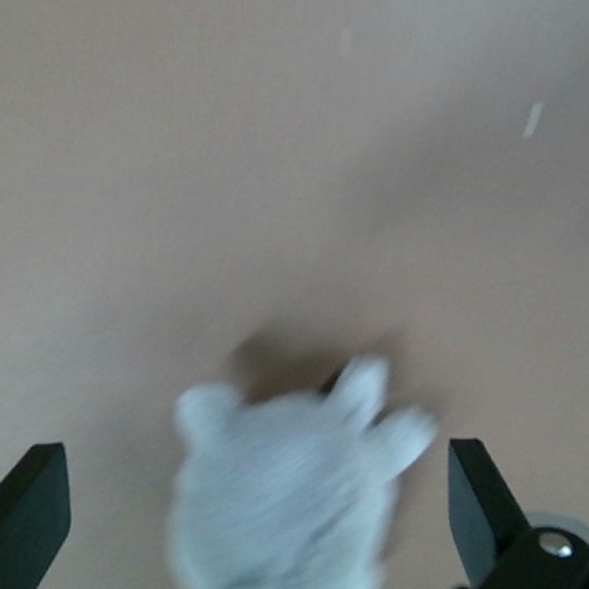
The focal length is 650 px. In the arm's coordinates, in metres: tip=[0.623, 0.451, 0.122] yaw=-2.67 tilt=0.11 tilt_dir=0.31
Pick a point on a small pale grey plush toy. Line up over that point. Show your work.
Small pale grey plush toy: pixel (288, 480)
Where the gripper would land: (305, 322)
Gap right in the picture ≈ -0.002 m
Gap up in the picture ≈ -0.045 m
Picture right, in the arm's axes = (cos(yaw), sin(yaw)) = (cos(-2.67), sin(-2.67)) = (-0.891, -0.454)
Picture up, in the arm's axes = (-sin(yaw), cos(yaw)) = (0.454, -0.891)
Move = gap right × picture right + gap up × picture up = -0.002 × (-0.891, -0.454) + (-0.045) × (0.454, -0.891) = (-0.019, 0.041) m
Goal = tip + move = (0.623, 0.451) + (-0.019, 0.041) = (0.604, 0.492) m
Length of the move = √((-0.019)² + 0.041²) = 0.045 m
Lined up before the move (within 0.02 m)? 0.045 ≥ 0.02, so no
